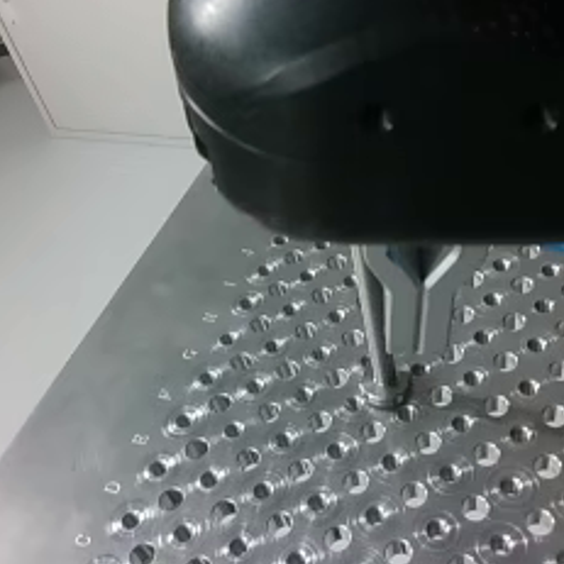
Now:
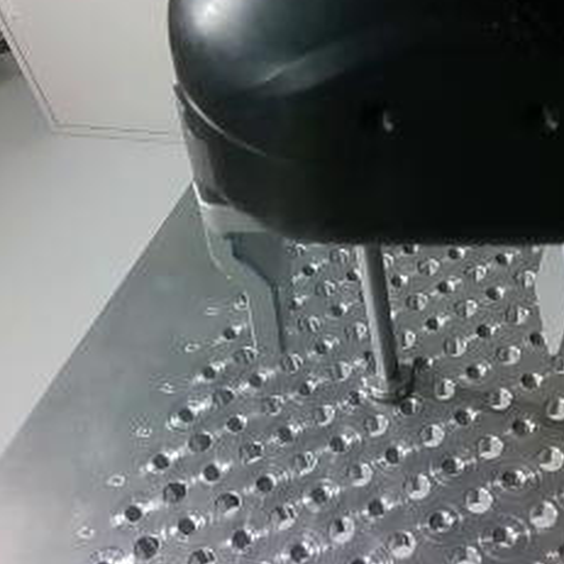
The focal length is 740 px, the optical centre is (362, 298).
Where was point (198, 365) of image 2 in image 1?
[196, 371]
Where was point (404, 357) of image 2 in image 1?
[401, 364]
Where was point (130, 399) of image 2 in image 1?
[127, 405]
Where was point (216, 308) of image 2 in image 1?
[213, 314]
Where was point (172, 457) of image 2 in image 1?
[168, 464]
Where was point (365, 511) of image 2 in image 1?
[362, 519]
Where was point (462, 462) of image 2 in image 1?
[459, 470]
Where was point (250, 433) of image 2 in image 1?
[247, 440]
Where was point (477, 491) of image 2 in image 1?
[474, 499]
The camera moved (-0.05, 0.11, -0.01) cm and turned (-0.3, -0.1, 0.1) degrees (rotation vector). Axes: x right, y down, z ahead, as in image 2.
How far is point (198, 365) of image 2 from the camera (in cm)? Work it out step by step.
Same point in image 1: (196, 371)
Lens distortion: small
Corrected for the turn = (196, 371) rotated by (0.3, 0.1, -0.1) degrees = (198, 367)
Disparity in y = 367 - 365 = 2 px, too small to triangulate
Depth ≈ 29.2 cm
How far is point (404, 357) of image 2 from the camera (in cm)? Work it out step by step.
Same point in image 1: (401, 364)
Lens distortion: small
Corrected for the turn = (401, 364) rotated by (0.3, 0.1, -0.1) degrees = (402, 360)
Disparity in y = 360 - 357 = 3 px, too small to triangulate
Depth ≈ 28.2 cm
